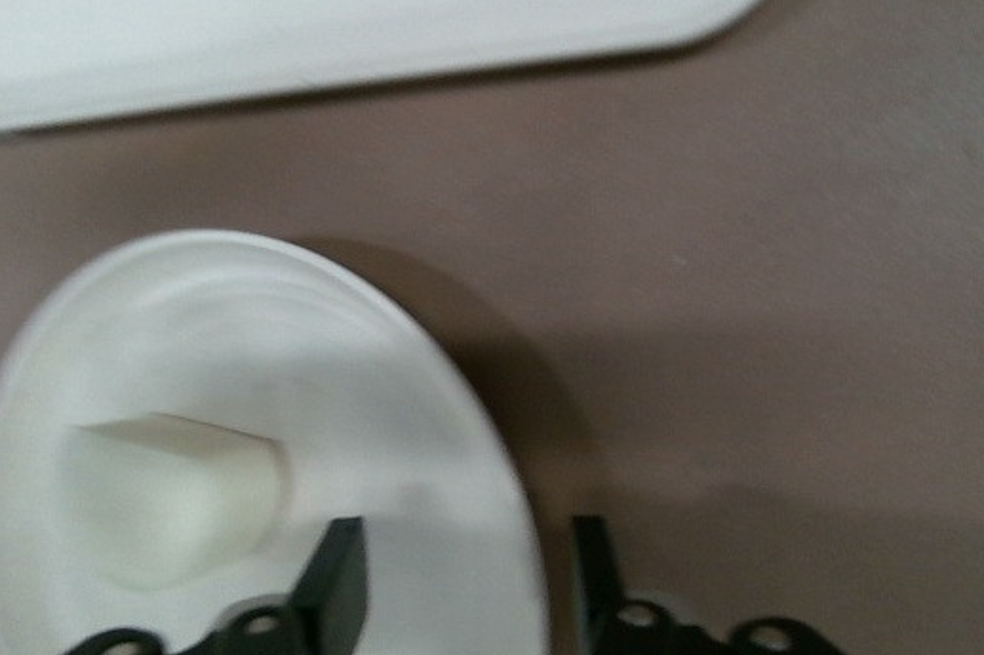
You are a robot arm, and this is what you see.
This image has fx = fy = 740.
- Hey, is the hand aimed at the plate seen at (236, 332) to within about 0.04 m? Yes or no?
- no
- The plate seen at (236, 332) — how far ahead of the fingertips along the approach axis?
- 0.053 m more.
